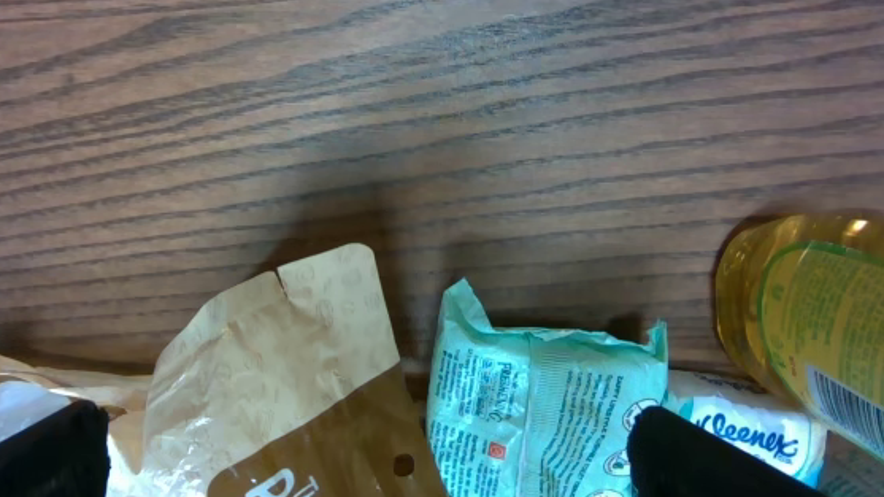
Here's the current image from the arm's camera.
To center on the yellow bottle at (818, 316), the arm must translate right.
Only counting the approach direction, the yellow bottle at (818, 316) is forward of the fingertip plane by 4 centimeters.
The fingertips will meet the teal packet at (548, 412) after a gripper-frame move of 5 centimeters right, 4 centimeters down and 5 centimeters forward.
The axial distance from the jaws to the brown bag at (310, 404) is 4 centimeters.
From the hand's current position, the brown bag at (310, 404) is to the left.
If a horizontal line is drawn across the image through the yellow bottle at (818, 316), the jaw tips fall below it.
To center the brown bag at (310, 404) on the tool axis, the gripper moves 2 centimeters left and 3 centimeters down.
